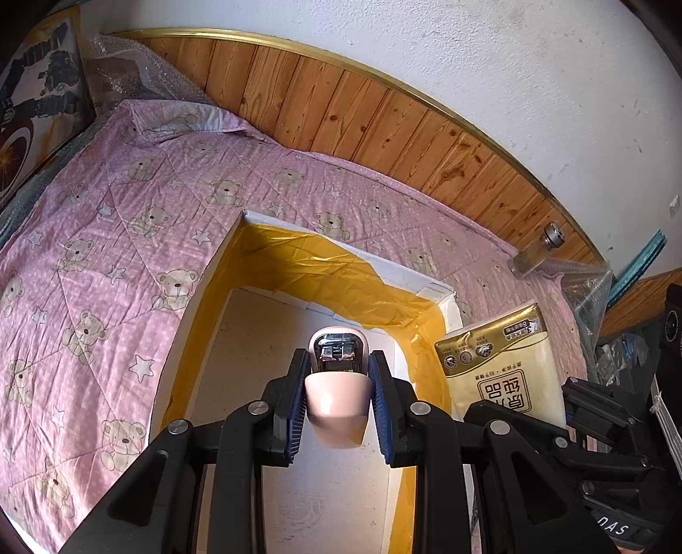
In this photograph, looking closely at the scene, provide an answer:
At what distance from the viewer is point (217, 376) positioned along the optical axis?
23.5 cm

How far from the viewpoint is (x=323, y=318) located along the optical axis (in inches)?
12.77

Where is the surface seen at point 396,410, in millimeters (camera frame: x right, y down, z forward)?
(18, 43, 78)

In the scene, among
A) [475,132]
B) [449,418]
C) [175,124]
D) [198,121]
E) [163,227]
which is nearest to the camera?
[449,418]

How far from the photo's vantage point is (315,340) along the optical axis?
121 millimetres

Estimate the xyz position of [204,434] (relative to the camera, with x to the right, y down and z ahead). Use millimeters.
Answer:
(-44, 50, 67)

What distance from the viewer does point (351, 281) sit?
0.273 m

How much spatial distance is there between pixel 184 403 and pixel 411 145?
0.593 meters

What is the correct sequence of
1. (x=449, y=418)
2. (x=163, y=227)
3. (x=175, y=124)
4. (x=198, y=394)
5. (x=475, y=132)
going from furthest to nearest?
(x=475, y=132), (x=175, y=124), (x=163, y=227), (x=198, y=394), (x=449, y=418)

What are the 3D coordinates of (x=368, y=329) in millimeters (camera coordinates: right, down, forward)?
(35, 67, 339)

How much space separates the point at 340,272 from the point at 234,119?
0.440 meters

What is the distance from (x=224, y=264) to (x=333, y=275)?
10.7cm

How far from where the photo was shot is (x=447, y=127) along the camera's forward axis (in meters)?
0.474

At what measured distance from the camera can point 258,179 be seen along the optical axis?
42.5 cm

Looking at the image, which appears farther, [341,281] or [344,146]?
[344,146]

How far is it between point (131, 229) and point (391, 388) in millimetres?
376

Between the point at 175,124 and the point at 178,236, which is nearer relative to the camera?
the point at 178,236

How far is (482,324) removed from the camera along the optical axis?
4.07 inches

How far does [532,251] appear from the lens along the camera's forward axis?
595mm

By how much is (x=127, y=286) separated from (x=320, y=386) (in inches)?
11.22

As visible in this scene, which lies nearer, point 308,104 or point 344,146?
point 308,104

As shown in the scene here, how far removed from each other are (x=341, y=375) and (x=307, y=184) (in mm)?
438

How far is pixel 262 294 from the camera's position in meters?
0.304
